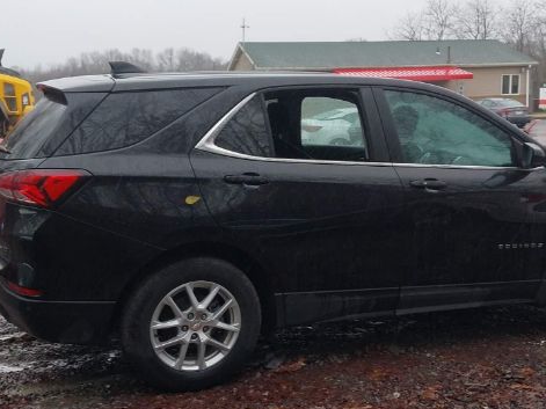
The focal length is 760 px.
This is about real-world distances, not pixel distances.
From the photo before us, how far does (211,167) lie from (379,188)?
3.39ft

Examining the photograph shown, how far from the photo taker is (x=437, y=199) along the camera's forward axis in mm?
4679

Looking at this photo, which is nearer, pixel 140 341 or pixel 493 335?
pixel 140 341

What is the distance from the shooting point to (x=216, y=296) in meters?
4.24

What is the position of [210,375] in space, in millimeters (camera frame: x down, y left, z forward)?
(951, 345, 4253)

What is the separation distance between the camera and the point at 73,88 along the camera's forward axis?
4331 mm

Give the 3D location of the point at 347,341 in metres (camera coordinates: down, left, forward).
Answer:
(0.93, -0.51, 5.17)

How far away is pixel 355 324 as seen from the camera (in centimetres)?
553

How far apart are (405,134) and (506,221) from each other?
87 centimetres

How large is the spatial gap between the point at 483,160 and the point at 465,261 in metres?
0.68

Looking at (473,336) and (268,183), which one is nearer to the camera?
(268,183)

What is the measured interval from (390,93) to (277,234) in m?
1.22

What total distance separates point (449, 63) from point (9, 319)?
50.0 metres

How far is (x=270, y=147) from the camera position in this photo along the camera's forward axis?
4.48 m

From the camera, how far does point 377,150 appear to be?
184 inches

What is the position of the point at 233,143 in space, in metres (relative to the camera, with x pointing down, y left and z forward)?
(-0.35, 0.22, 4.39)

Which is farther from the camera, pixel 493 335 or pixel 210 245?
pixel 493 335

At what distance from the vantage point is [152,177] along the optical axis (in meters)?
4.13

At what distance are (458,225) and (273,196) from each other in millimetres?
1242

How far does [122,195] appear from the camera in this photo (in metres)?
4.08

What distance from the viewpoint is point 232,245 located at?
4.27m
